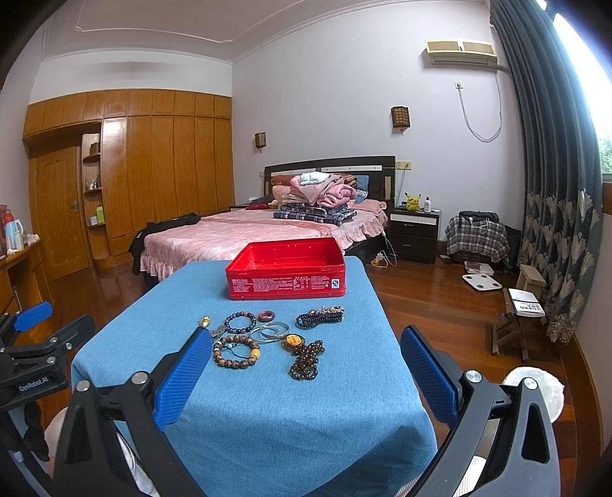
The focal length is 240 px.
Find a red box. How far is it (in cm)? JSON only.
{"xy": [309, 268], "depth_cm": 44.4}
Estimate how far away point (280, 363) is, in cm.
29.1
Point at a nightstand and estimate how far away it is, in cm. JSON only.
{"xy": [413, 232], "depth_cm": 197.8}
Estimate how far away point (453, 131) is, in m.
1.75
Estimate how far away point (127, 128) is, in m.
2.09
